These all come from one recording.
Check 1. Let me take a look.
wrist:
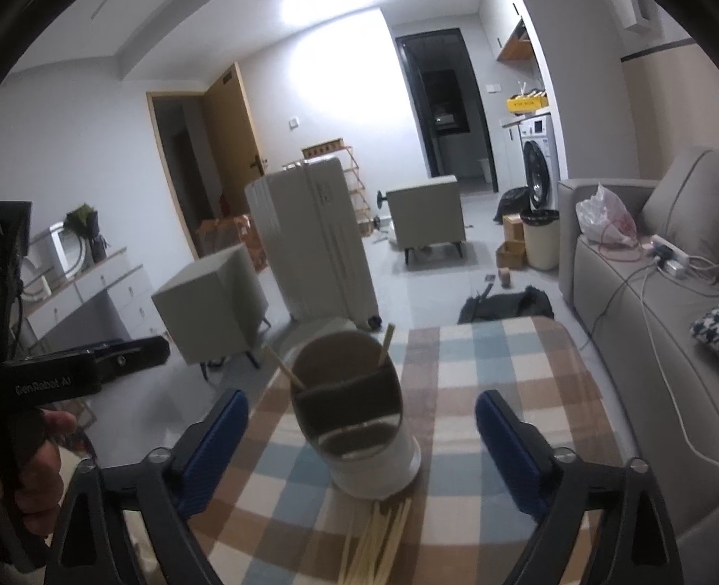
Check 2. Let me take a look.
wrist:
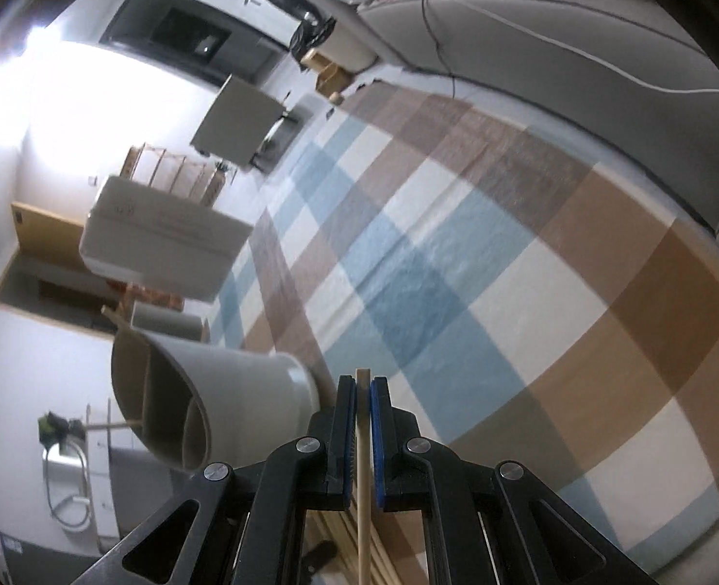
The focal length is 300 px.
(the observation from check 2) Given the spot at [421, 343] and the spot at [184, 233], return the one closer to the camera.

spot at [421, 343]

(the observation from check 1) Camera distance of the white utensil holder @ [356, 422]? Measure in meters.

0.29

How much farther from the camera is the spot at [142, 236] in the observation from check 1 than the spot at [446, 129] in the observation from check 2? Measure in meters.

1.68

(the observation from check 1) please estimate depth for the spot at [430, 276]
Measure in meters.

1.65

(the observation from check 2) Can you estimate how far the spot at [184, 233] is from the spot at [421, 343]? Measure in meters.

0.93

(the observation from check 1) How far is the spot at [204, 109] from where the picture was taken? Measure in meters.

2.55

